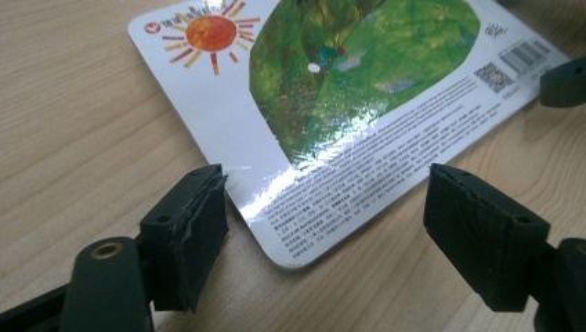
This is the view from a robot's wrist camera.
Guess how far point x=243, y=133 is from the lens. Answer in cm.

approx. 10.1 centimetres

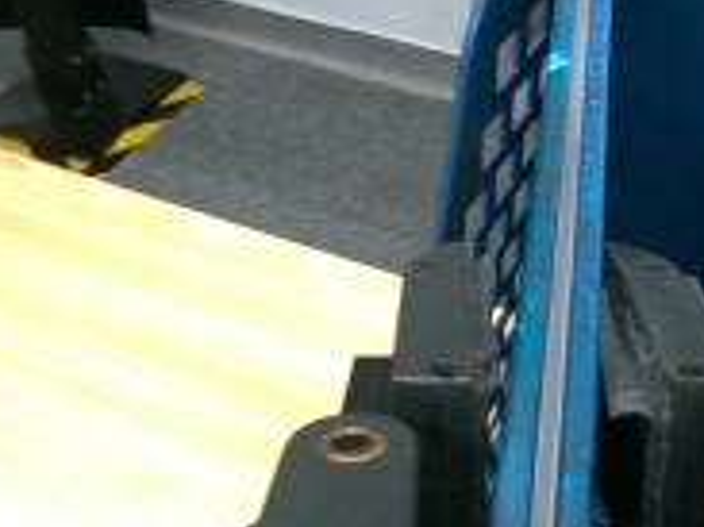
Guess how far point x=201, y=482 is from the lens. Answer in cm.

approx. 40.5 centimetres

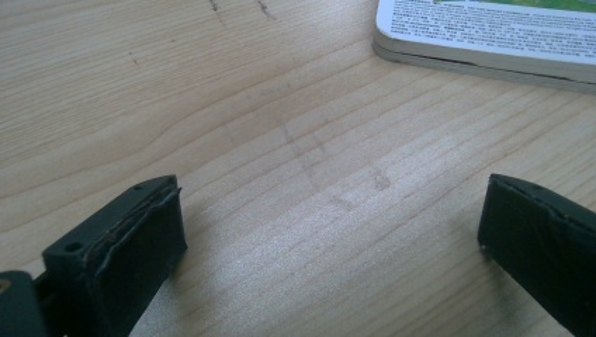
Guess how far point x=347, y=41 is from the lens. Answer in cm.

approx. 13.5 centimetres

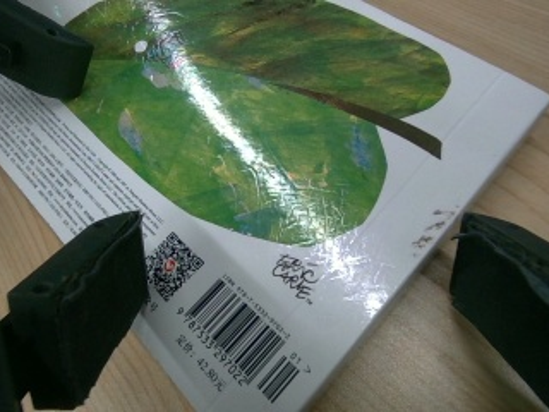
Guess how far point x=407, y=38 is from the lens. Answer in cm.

approx. 13.3 centimetres

